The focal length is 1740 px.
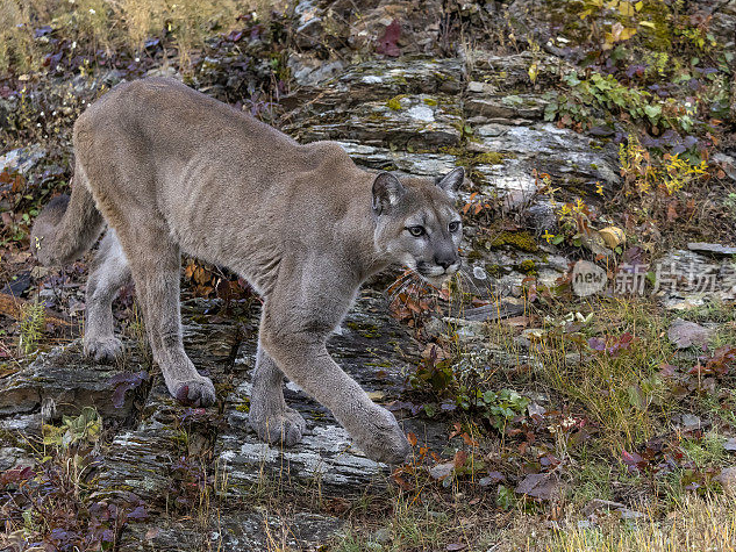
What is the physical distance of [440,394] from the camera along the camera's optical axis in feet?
40.2

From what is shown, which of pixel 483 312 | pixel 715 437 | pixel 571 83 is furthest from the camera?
pixel 571 83

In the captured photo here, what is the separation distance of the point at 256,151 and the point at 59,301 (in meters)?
3.10

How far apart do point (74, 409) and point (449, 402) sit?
2.62 meters

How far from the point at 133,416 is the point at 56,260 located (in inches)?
71.4

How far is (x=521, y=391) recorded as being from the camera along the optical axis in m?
12.7

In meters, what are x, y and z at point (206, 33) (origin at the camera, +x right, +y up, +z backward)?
(-1.81, 2.72, -19.53)

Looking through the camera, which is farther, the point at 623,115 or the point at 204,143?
the point at 623,115

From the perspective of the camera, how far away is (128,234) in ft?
42.3

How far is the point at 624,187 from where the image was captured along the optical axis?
15.6 metres

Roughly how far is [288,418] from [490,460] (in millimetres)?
1518

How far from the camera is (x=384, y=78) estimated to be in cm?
1680

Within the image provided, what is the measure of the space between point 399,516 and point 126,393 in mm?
2746

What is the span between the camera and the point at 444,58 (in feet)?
58.1

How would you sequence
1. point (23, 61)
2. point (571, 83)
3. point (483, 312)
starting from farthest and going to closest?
point (23, 61), point (571, 83), point (483, 312)

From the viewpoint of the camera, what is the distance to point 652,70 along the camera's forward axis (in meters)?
17.7

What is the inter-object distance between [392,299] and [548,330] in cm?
139

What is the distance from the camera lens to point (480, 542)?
9.87 meters

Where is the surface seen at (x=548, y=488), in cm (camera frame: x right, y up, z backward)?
(108, -127, -1041)

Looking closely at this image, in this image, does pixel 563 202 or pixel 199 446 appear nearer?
pixel 199 446

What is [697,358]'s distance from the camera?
42.5ft

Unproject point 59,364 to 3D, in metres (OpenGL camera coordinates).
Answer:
(-2.24, -0.64, -12.66)

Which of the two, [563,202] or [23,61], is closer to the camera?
[563,202]
